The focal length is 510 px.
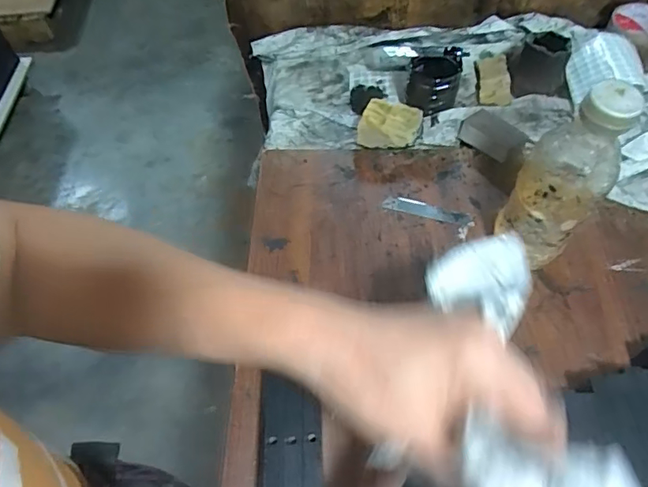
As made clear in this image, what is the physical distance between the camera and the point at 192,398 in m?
1.360

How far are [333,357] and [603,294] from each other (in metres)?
0.378

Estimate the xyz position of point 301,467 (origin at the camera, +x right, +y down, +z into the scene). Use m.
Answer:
(-0.018, 0.177, 0.403)

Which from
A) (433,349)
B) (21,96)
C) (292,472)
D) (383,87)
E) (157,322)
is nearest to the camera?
(433,349)

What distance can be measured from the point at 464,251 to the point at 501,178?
23.3 cm

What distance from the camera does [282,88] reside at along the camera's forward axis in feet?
2.285

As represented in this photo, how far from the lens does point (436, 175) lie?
591 millimetres

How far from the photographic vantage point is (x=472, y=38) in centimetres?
67.6

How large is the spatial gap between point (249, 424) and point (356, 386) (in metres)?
0.254

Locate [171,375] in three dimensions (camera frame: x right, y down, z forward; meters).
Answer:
(-0.416, 0.359, 1.399)

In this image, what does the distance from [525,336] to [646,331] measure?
11.4 centimetres

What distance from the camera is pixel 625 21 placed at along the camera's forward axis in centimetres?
69.6

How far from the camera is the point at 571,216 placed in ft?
1.398

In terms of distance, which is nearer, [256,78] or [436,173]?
[436,173]

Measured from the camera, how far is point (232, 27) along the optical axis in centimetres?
74.2

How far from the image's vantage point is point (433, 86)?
60.5cm

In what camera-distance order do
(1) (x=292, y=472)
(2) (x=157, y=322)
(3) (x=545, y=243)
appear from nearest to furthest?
(2) (x=157, y=322), (1) (x=292, y=472), (3) (x=545, y=243)

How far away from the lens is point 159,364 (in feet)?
4.633

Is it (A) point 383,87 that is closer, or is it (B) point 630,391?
(B) point 630,391

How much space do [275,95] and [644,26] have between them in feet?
1.712

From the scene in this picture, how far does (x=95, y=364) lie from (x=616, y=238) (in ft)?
4.371

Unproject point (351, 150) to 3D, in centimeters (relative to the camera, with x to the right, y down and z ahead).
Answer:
(3.3, -11.1, 61.3)

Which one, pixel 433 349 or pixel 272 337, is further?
pixel 272 337
